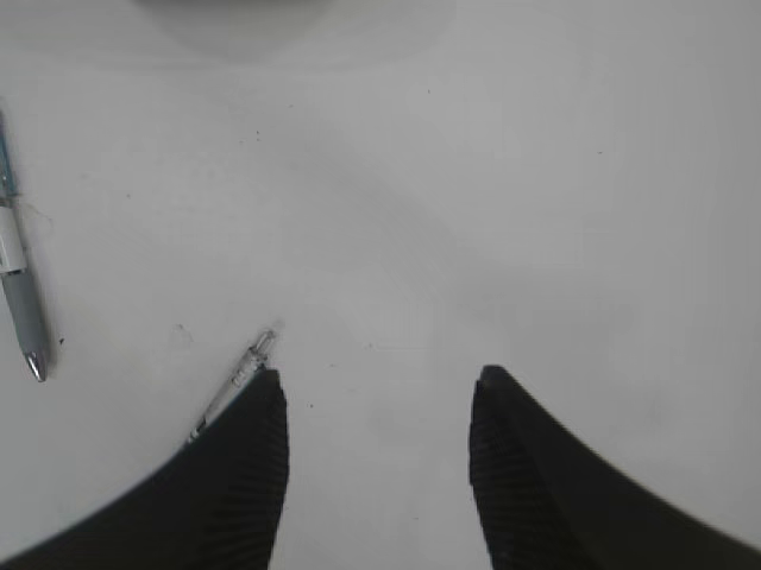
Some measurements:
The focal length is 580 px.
To reach the blue-grey pen at [19, 287], the hand has to go left.
Projected onto the approach axis, the distance from the fingertips to the blue-grey pen at [19, 287] comes to 6.1 inches.
